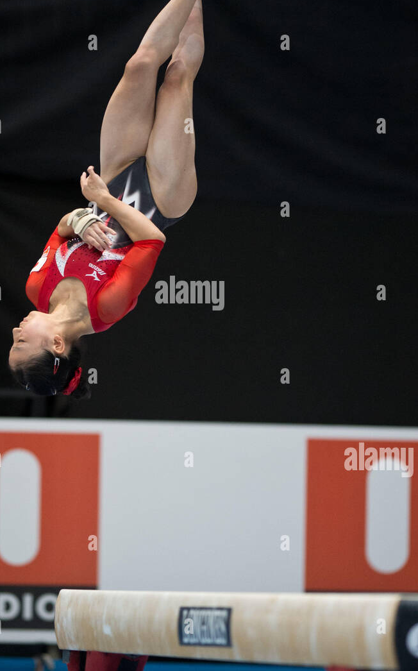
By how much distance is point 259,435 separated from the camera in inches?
481

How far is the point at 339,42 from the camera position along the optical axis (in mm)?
12459

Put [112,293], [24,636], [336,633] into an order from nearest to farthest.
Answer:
[336,633], [112,293], [24,636]

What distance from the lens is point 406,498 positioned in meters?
12.2

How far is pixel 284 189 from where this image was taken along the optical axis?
12.4 meters

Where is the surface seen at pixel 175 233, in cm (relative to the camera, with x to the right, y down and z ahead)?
(-20, -60, 1236)

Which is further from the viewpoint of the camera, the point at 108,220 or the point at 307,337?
the point at 307,337

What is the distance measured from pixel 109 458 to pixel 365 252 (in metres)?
1.98

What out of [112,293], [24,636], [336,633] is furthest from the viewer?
[24,636]

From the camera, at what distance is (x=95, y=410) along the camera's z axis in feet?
40.0

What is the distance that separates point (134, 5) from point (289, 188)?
141cm

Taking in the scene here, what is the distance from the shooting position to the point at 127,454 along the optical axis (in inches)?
476

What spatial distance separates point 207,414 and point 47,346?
13.7ft

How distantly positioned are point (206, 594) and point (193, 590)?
205 inches

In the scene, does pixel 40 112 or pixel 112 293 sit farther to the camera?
pixel 40 112

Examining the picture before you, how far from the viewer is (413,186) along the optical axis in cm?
1247

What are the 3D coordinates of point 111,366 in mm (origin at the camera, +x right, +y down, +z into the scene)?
(-576, 183, 12301)

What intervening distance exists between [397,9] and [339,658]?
7.01 meters

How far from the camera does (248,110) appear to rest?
12300mm

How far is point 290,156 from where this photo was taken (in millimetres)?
12351

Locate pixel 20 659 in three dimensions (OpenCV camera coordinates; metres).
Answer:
(-1.08, 1.85, 11.96)

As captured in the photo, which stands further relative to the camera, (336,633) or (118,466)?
(118,466)

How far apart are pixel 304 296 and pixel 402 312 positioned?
60 cm
